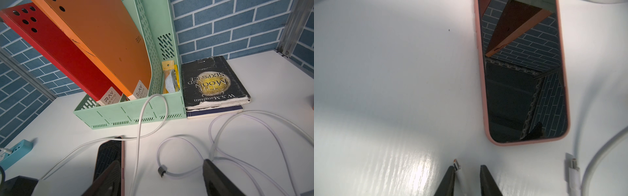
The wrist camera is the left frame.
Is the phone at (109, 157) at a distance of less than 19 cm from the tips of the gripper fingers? No
